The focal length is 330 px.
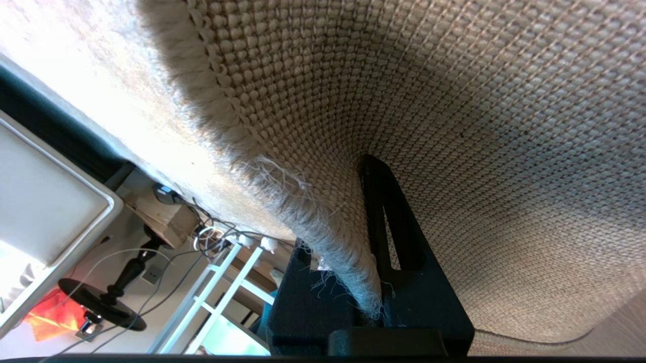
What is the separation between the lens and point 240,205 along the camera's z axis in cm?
81.7

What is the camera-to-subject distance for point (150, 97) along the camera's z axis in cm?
51.1

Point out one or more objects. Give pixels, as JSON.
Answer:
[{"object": "white cabinet", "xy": [45, 201]}]
